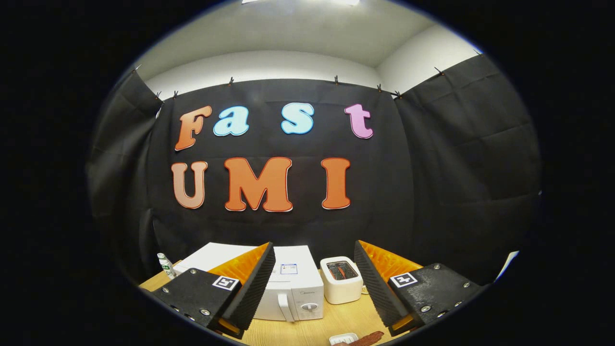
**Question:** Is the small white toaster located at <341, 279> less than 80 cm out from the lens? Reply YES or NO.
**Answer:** YES.

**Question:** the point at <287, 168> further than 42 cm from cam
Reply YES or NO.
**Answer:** YES.

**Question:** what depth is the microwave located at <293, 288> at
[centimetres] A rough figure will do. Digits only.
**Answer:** 25

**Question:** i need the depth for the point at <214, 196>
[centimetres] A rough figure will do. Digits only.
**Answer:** 70

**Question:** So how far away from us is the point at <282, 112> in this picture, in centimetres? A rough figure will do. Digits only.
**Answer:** 80

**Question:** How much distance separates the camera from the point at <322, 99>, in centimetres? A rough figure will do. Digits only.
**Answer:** 85

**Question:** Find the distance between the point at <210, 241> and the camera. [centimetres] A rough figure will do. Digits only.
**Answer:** 67

